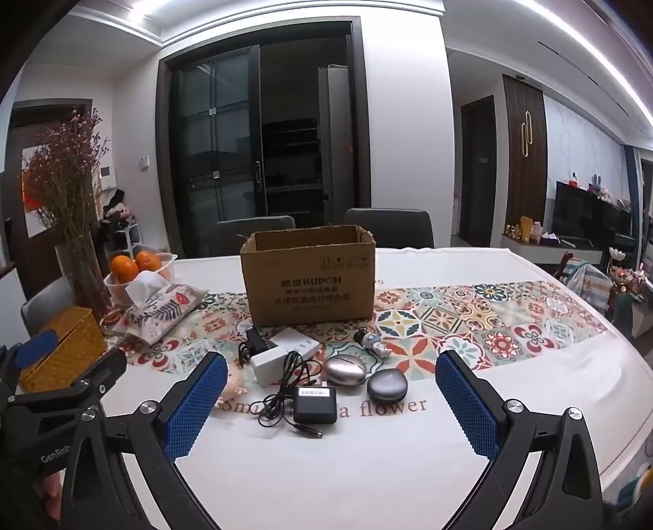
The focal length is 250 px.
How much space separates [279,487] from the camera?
0.194 m

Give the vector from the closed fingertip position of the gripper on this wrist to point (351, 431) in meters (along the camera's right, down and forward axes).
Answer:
(0.024, 0.144, 0.132)

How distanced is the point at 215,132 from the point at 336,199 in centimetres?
106.0

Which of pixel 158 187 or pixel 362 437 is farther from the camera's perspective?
pixel 158 187

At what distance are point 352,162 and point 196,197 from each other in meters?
1.214

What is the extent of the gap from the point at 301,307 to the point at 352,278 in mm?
103

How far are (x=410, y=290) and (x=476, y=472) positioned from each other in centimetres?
43.9

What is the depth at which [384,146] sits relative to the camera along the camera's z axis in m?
1.416

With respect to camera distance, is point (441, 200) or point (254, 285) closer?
point (254, 285)

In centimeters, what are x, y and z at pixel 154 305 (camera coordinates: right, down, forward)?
(-36.9, 5.1, 43.2)

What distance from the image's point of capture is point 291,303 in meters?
0.443

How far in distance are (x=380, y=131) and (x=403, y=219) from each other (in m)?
0.794

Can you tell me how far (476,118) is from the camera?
247.1cm

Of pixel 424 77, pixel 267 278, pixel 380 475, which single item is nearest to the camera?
pixel 380 475

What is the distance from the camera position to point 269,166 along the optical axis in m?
2.256

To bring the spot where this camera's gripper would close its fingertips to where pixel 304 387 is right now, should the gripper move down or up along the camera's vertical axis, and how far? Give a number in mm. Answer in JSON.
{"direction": "down", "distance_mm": 95}

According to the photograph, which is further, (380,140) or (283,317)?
(380,140)

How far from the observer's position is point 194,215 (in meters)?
1.740

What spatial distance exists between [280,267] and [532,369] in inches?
18.31

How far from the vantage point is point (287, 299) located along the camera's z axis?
0.438m

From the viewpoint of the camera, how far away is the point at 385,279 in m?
0.639

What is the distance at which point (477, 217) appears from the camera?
9.904ft

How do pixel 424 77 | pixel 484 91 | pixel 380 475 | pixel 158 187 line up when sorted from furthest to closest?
pixel 484 91 > pixel 158 187 > pixel 424 77 > pixel 380 475

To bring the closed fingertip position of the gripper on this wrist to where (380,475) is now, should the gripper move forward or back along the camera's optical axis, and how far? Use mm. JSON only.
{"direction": "forward", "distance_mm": 75}

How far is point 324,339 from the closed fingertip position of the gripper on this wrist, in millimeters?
305

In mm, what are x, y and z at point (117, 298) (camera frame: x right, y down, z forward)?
(-616, 51, 535)

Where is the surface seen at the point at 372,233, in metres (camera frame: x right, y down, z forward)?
(0.174, -0.195, 1.010)
